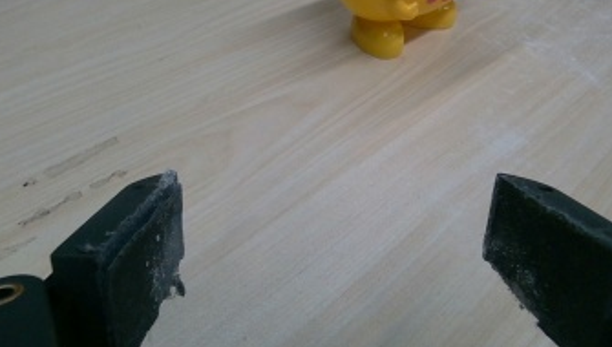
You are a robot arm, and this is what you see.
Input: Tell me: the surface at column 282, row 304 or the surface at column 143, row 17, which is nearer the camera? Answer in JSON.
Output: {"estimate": "surface at column 282, row 304"}
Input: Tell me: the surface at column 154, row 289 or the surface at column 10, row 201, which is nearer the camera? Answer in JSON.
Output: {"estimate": "surface at column 154, row 289"}
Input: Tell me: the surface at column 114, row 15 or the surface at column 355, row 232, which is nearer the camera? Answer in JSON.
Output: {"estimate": "surface at column 355, row 232"}
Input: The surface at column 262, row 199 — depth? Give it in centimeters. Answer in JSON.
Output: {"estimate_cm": 19.9}
